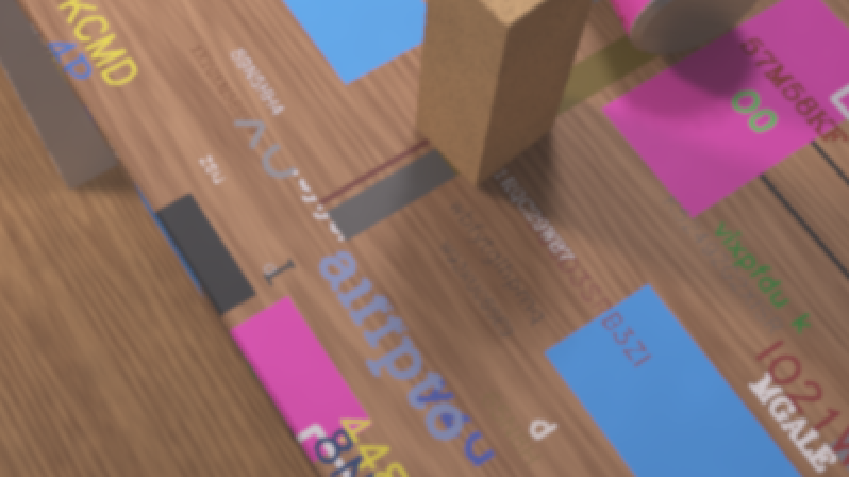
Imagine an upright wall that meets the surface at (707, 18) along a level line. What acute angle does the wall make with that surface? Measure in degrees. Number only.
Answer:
0
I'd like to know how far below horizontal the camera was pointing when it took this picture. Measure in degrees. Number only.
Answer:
67
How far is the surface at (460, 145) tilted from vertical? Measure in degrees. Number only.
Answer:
0
